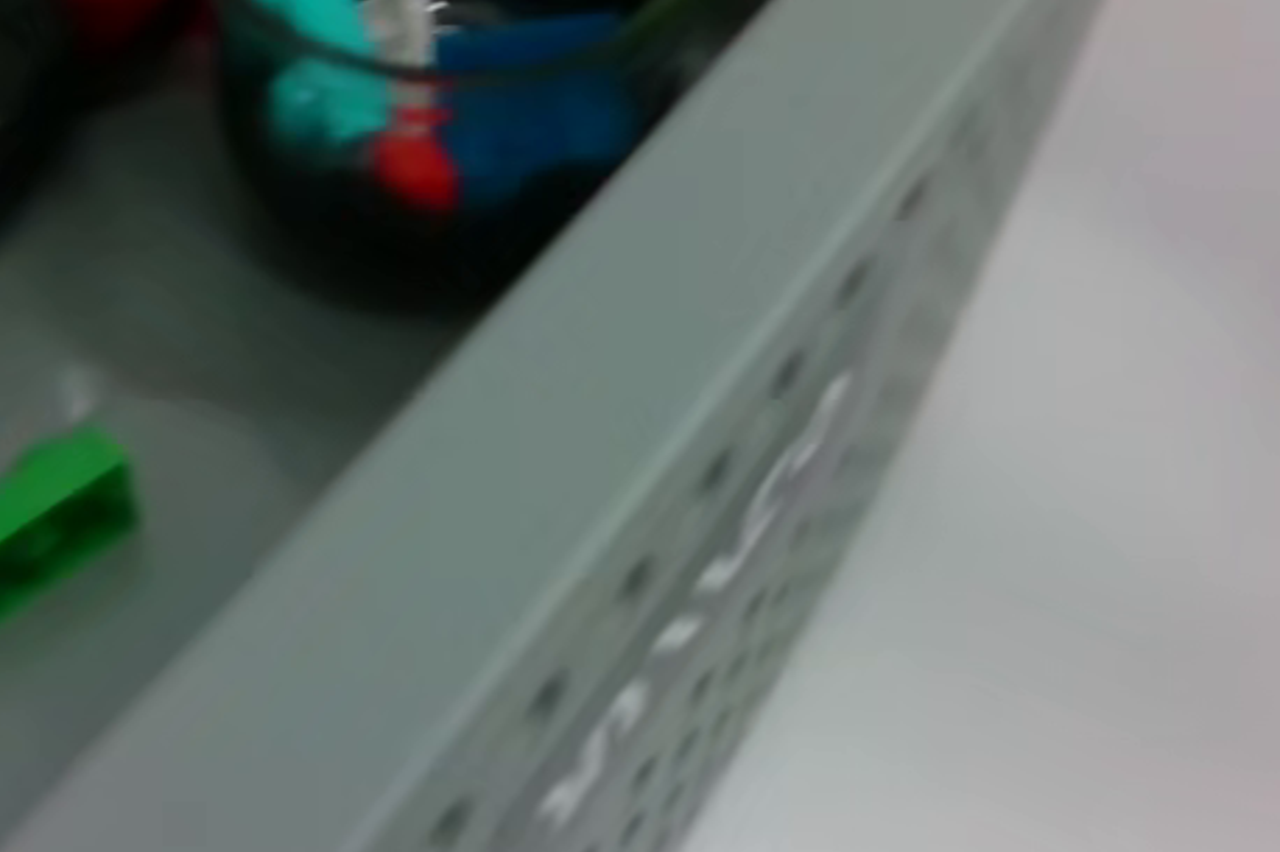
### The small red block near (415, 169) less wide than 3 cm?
yes

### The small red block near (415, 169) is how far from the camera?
0.253 m

